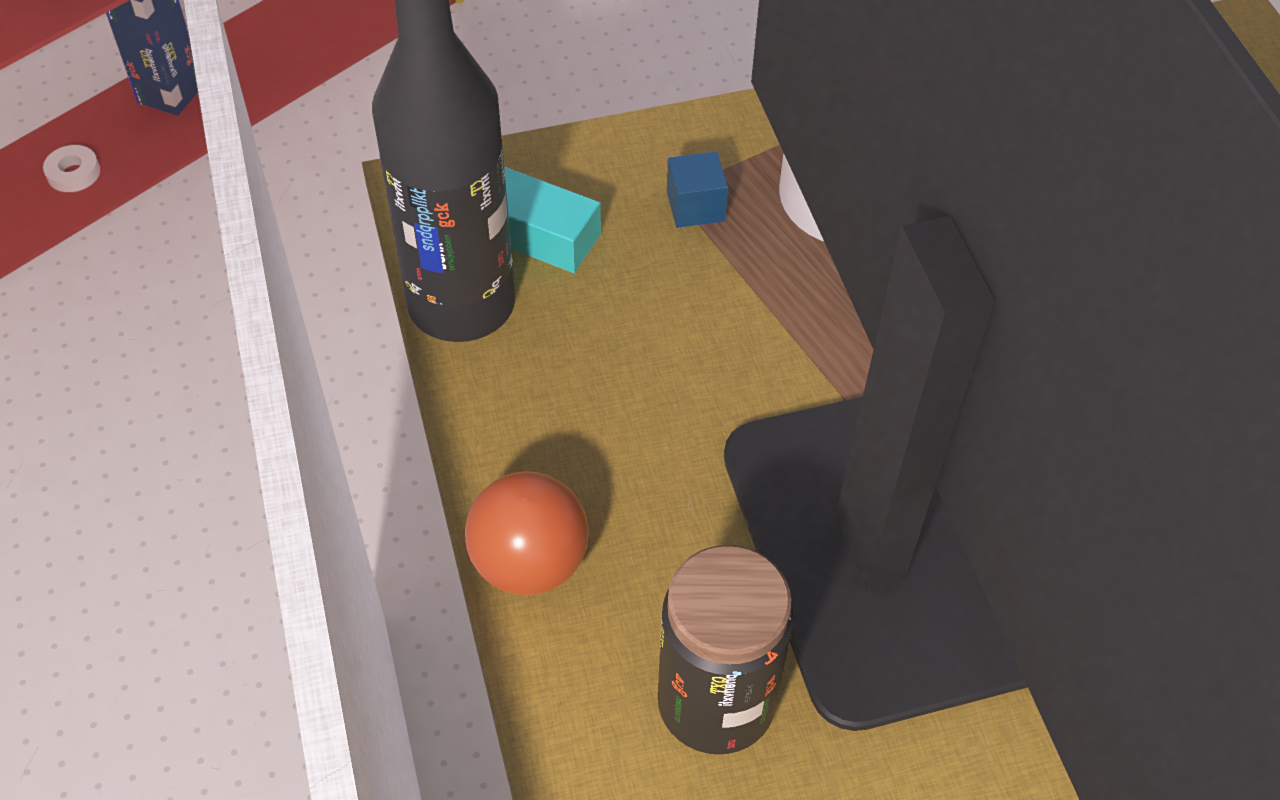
Could you figure out which of the spot at pixel x=416, y=575 and the block located at x=550, y=221 is farther away?
Answer: The spot at pixel x=416, y=575
Which is closer to where the photo was taken from, the cube located at x=696, y=189 or the monitor located at x=1038, y=379?
Answer: The monitor
whats closer to the camera the spot at pixel x=231, y=496 or the ball located at x=526, y=533
Answer: The ball located at x=526, y=533
Camera-wise, the spot at pixel x=791, y=568 or the spot at pixel x=159, y=474, which is closer?
Answer: The spot at pixel x=791, y=568
What distance is the spot at pixel x=444, y=43 from the camera at (centimetres)?
Answer: Approximately 85.9 centimetres
camera to the spot at pixel x=24, y=662 distance pls
(Unit: centimetres)
Answer: Approximately 169.2 centimetres
how far is it the block located at x=550, y=221 to the spot at pixel x=24, y=662
(Unit: centimetres)
Answer: Approximately 98.3 centimetres
i need the depth for the spot at pixel x=1138, y=616
(Unit: centimetres)
Answer: Approximately 63.5 centimetres
